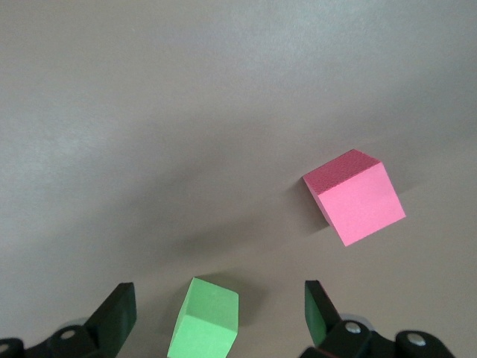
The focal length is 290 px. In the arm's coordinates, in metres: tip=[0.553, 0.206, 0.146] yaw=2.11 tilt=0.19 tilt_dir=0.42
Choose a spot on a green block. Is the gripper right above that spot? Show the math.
Green block: pixel (206, 330)
Spot straight below the gripper: (231, 193)
Error right in the picture ≈ -0.026 m
Error up in the picture ≈ -0.124 m
Picture right, in the arm's axes = (cos(yaw), sin(yaw)) = (cos(2.11), sin(2.11)) = (-0.513, 0.858)
Picture up, in the arm's axes = (-sin(yaw), cos(yaw)) = (-0.858, -0.513)
Move = error right * picture right + error up * picture up = -0.026 * (-0.513, 0.858) + (-0.124) * (-0.858, -0.513) = (0.120, 0.041) m
New position = tip + move = (0.553, 0.206) + (0.120, 0.041) = (0.673, 0.247) m
Length of the move = sqrt(0.120^2 + 0.041^2) = 0.127 m
Lined up (within 0.02 m)? 0.127 >= 0.02, so no
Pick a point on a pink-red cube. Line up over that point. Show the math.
Pink-red cube: pixel (352, 189)
Spot straight below the gripper: (231, 193)
Error right in the picture ≈ 0.106 m
Error up in the picture ≈ 0.023 m
Picture right, in the arm's axes = (cos(yaw), sin(yaw)) = (cos(2.11), sin(2.11)) = (-0.513, 0.858)
Picture up, in the arm's axes = (-sin(yaw), cos(yaw)) = (-0.858, -0.513)
Move = error right * picture right + error up * picture up = 0.106 * (-0.513, 0.858) + 0.023 * (-0.858, -0.513) = (-0.074, 0.079) m
New position = tip + move = (0.553, 0.206) + (-0.074, 0.079) = (0.479, 0.285) m
Length of the move = sqrt((-0.074)^2 + 0.079^2) = 0.108 m
Lined up already (within 0.02 m)? 0.108 >= 0.02, so no
